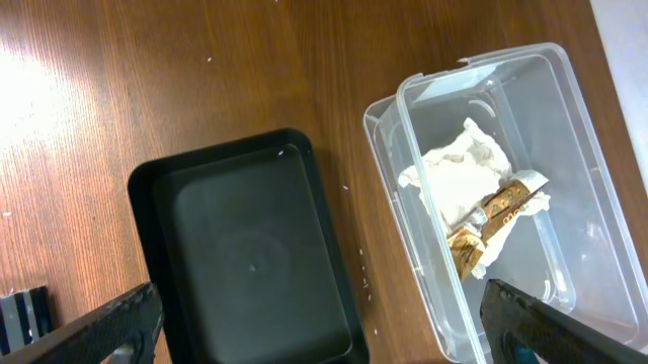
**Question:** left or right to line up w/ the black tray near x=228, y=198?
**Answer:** left

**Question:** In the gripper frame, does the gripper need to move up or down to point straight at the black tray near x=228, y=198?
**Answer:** down

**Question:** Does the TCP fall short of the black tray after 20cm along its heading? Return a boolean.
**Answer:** true

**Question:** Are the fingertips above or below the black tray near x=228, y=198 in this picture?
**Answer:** below

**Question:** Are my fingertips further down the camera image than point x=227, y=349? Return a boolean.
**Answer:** false

